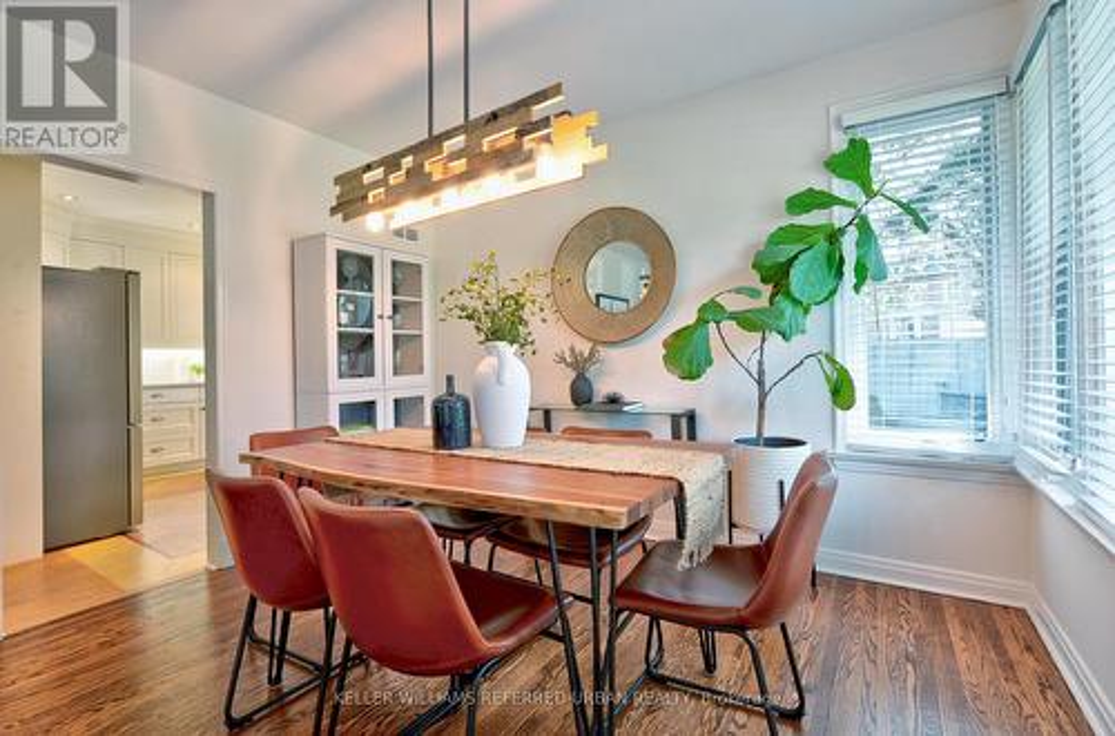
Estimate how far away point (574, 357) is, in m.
3.64
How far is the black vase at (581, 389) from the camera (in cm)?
354.5
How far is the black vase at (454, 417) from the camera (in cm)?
208.2
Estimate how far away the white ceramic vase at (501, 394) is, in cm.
206.0
